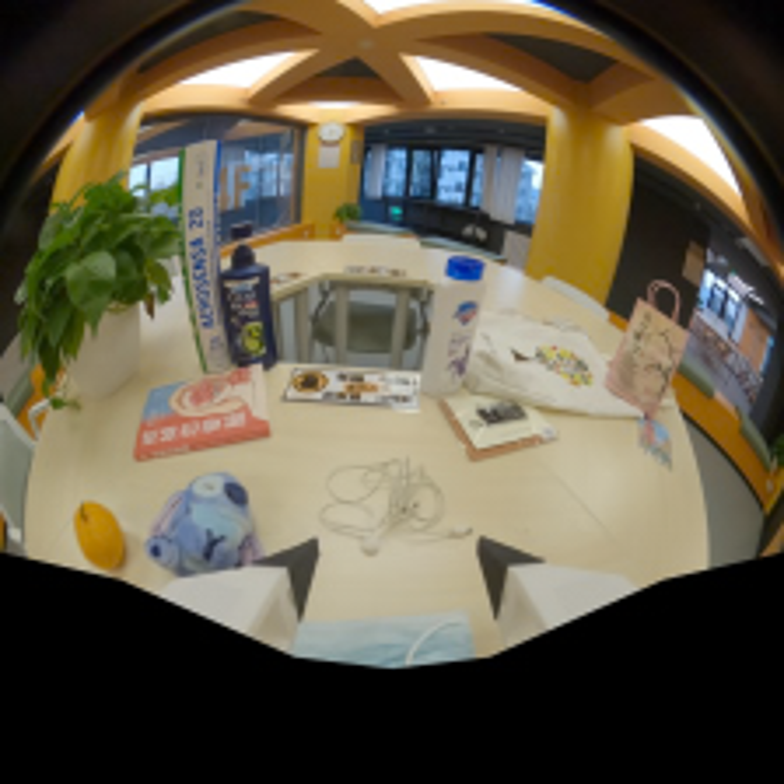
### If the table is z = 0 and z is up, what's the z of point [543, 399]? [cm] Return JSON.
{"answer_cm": 1.5}

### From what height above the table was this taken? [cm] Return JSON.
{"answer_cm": 27.8}

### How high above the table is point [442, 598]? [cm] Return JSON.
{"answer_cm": 0.0}

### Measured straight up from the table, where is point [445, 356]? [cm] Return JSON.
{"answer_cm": 7.2}

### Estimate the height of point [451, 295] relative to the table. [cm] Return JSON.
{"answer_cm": 16.0}

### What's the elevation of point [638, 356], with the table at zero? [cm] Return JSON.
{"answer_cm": 10.2}

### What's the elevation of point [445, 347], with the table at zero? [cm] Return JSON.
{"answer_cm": 8.6}

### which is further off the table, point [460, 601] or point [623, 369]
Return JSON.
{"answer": "point [623, 369]"}

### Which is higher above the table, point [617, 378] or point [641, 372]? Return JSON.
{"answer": "point [641, 372]"}

